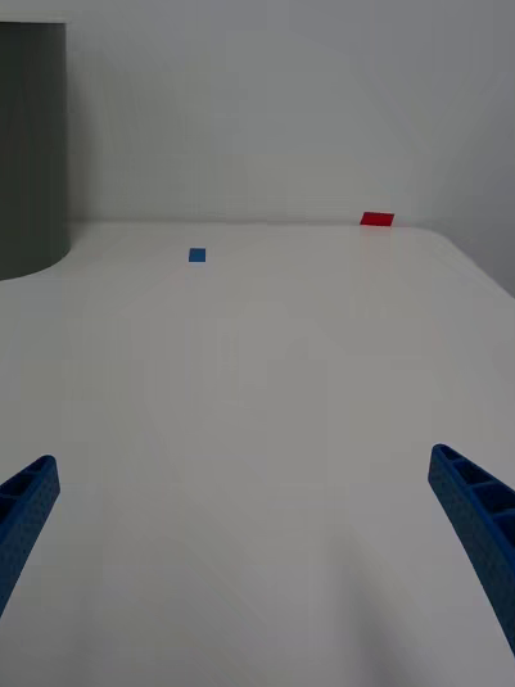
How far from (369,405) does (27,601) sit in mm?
246

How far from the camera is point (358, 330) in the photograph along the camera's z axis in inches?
18.17

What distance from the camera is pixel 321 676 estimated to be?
0.219m

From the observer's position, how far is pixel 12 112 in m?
0.416

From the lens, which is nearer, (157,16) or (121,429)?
(121,429)

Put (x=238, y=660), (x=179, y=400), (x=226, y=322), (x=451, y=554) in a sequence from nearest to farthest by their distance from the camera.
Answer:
(x=238, y=660) < (x=451, y=554) < (x=179, y=400) < (x=226, y=322)

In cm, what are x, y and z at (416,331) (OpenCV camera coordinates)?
(14.5, -1.1, 46.7)

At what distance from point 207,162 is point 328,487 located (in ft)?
1.508

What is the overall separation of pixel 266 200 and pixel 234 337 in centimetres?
29.2

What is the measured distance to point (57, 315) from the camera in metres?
0.445

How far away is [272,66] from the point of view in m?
0.570

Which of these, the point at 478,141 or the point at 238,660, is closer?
the point at 238,660

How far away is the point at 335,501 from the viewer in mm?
298

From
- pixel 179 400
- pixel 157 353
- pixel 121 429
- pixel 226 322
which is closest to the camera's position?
pixel 121 429

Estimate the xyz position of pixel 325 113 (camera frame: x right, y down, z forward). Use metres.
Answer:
(0.083, -0.282, 0.607)

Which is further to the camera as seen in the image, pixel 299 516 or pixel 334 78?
pixel 334 78

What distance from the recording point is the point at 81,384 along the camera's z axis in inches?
14.47

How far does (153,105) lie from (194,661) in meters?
0.559

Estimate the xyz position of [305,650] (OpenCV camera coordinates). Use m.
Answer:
(0.021, 0.135, 0.227)

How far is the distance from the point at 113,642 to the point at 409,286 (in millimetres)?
439

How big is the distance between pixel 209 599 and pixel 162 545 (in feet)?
0.125

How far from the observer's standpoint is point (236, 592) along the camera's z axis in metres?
0.247

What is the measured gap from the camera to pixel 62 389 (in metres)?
0.360
